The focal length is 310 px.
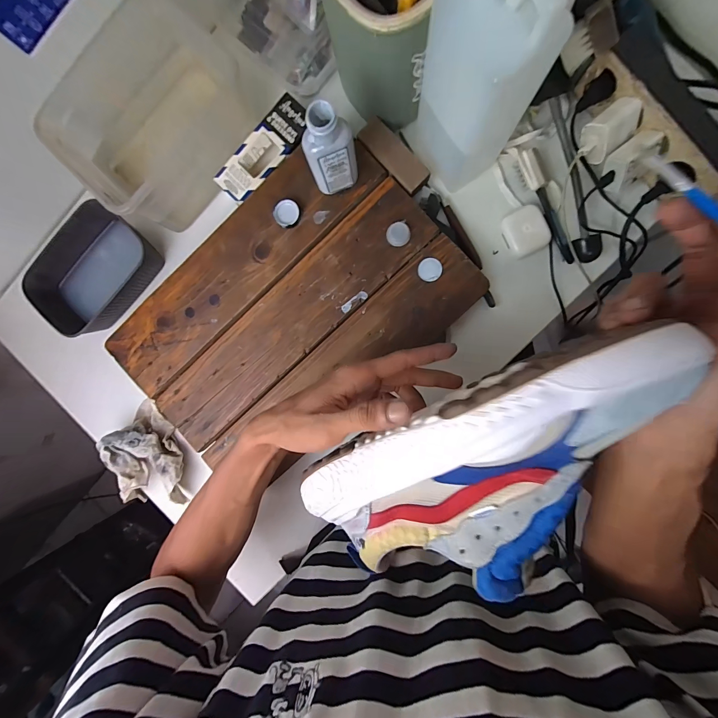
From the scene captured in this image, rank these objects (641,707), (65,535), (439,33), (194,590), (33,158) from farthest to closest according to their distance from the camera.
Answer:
(65,535) > (33,158) > (194,590) > (439,33) > (641,707)

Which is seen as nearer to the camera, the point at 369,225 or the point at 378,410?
the point at 378,410

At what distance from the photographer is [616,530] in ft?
0.817

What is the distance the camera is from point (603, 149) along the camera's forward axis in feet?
1.136

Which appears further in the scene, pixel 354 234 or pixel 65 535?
pixel 65 535

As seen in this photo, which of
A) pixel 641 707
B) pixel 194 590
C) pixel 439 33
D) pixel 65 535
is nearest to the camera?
pixel 641 707

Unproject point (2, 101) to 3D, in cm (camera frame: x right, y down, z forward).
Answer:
(-37.4, -27.0, 32.7)

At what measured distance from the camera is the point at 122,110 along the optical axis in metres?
0.397

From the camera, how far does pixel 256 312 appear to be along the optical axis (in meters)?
0.391

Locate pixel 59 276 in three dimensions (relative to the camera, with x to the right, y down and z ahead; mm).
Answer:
(-423, -117, 441)

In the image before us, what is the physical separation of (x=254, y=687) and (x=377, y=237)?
1.366 feet

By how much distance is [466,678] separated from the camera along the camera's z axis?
196mm

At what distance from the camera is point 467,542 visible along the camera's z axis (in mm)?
217

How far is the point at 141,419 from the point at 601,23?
2.304 ft

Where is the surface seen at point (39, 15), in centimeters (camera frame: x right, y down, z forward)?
(-31.6, -34.0, 30.9)

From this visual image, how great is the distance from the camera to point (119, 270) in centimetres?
45.3

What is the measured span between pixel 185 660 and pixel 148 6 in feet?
2.147

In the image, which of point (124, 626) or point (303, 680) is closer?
point (303, 680)

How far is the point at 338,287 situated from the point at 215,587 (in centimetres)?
36.7

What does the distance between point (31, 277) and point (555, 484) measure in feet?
2.060

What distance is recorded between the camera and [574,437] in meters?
0.168

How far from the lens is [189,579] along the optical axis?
30.8 centimetres

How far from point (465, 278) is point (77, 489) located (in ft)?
4.665
